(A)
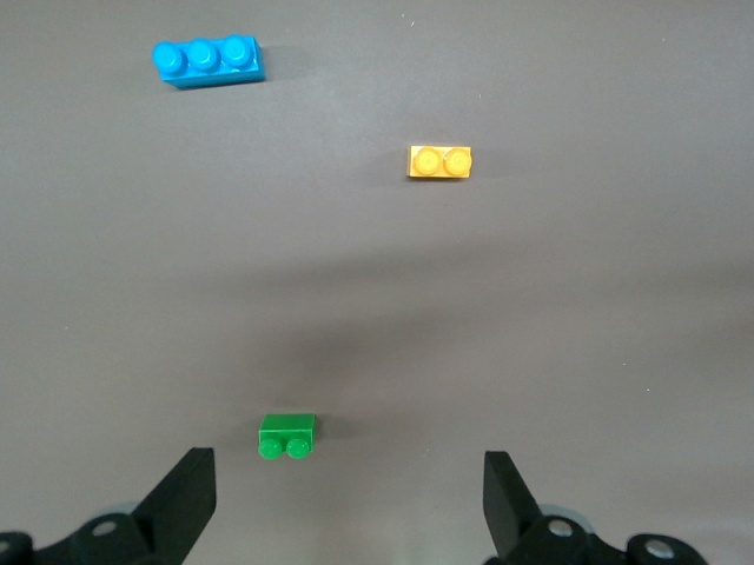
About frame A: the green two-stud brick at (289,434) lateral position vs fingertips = Left 99 millimetres
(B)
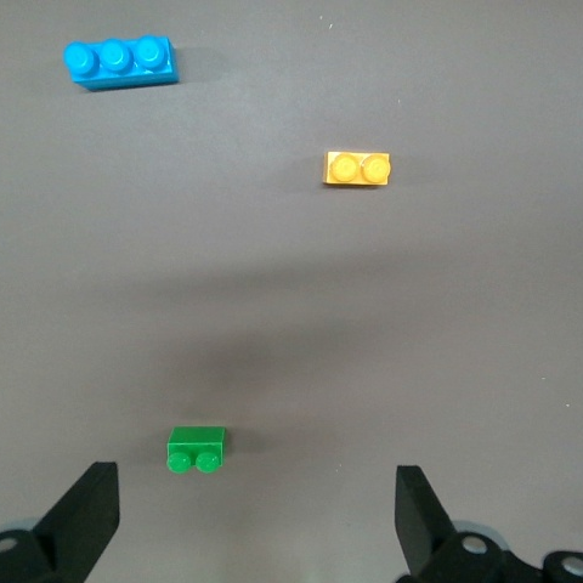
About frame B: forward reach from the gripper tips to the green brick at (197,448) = 368 millimetres
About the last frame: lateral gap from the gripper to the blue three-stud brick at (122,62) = Left 139 millimetres
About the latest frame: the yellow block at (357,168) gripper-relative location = Right 77 millimetres, up 161 millimetres, forward 312 millimetres
